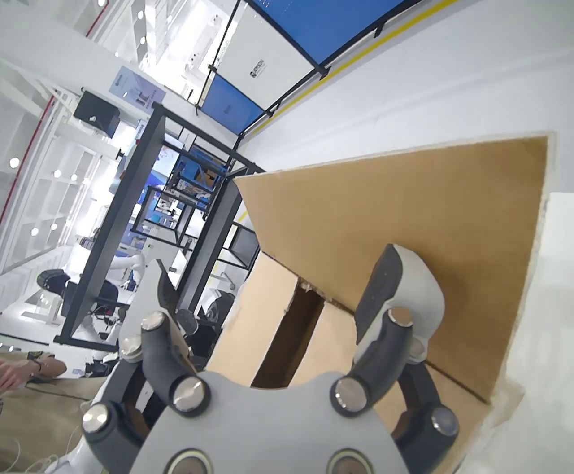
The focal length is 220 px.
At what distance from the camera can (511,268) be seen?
6.6 cm

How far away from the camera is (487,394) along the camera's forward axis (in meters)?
0.098

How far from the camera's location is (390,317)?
0.069 m

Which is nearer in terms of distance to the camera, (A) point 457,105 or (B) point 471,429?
(B) point 471,429

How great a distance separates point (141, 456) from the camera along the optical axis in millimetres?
45

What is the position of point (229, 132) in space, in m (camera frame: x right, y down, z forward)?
(-0.947, -1.864, 3.823)

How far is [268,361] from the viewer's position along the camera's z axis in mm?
254

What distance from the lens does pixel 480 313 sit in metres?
0.085

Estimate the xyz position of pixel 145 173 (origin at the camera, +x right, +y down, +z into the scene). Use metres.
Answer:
(-0.516, -0.235, 0.799)

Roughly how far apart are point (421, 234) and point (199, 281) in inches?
30.01

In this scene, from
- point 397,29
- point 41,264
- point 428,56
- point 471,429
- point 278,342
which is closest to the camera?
point 471,429

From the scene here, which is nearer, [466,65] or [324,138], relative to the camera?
[466,65]

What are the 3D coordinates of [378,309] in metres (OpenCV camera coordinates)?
(0.034, 0.026, 0.077)

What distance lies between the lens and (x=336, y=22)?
5.968 feet

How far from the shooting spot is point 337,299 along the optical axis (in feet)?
0.603

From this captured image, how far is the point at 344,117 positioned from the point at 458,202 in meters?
2.026

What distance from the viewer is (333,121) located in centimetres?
189.0

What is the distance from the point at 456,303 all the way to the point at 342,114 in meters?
2.079

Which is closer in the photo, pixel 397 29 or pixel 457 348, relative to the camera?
pixel 457 348

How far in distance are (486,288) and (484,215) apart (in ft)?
0.101

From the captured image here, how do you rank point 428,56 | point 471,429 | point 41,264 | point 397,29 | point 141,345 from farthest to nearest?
1. point 41,264
2. point 397,29
3. point 428,56
4. point 471,429
5. point 141,345

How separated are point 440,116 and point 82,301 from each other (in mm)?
1676

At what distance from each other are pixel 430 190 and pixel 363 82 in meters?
2.202
